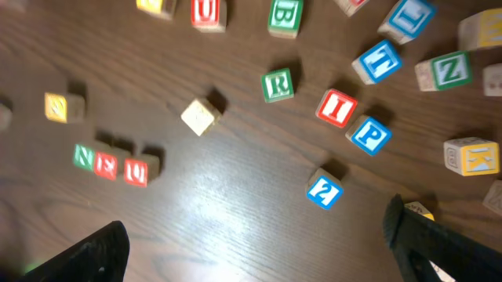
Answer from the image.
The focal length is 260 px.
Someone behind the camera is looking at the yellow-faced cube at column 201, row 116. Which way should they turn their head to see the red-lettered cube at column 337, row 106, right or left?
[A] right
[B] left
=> A
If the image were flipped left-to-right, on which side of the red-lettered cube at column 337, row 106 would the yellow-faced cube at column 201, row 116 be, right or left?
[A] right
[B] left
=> A
